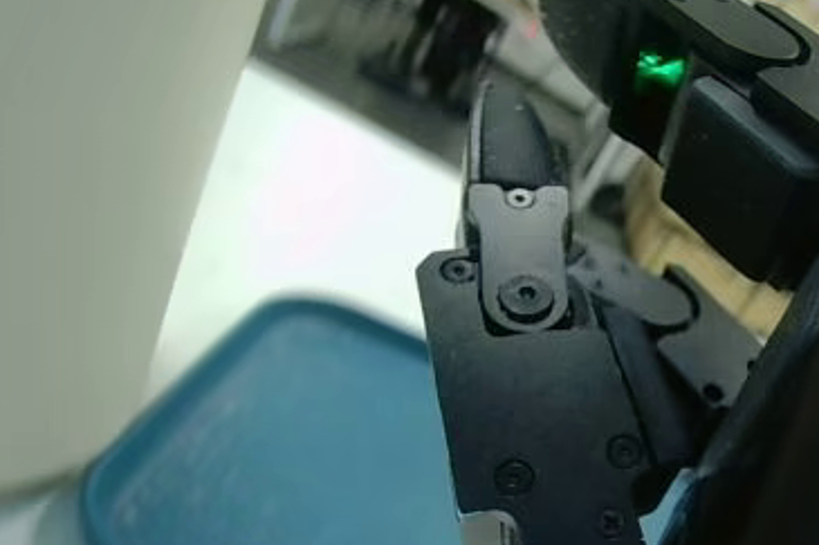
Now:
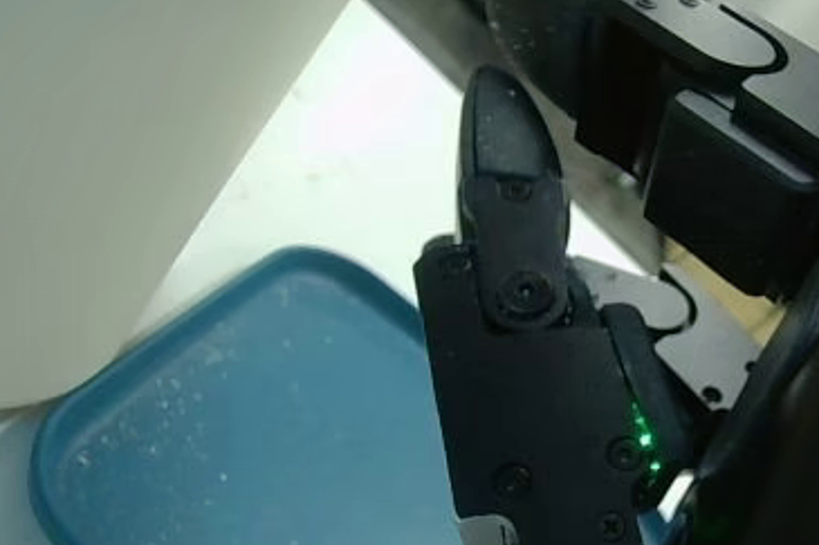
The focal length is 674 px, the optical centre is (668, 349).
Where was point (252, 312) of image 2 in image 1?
[252, 362]
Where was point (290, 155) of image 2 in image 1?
[247, 223]
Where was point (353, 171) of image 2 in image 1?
[311, 227]
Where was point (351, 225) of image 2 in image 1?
[322, 273]
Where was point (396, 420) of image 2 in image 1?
[415, 432]
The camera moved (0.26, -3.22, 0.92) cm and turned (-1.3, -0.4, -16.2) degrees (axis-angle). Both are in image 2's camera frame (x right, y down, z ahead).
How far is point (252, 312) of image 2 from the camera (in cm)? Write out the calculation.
Same point in image 1: (252, 362)
Lens distortion: small
Without the rotation = (252, 362) rotated by (1.3, 0.4, 16.2) degrees = (273, 231)
Shift in y = 231 - 312 = -81 px
Pixels from centre = 231 - 349 = -118 px
Depth = (focal length * move down - pixels from centre * move ahead) / shift = (674 * (-3.22) - (-118) * 0.92) / (-81) = (-2170.28 - (-108.56)) / (-81) = -2061.72 / (-81) = 25.5 cm
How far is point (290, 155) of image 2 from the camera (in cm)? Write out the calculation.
Same point in image 1: (247, 223)
Lens distortion: small
Without the rotation = (247, 223) rotated by (1.3, 0.4, 16.2) degrees = (305, 96)
Shift in y = 96 - 155 = -59 px
Pixels from centre = 96 - 349 = -253 px
Depth = (focal length * move down - pixels from centre * move ahead) / shift = (674 * (-3.22) - (-253) * 0.92) / (-59) = (-2170.28 - (-232.76)) / (-59) = -1937.52 / (-59) = 32.8 cm
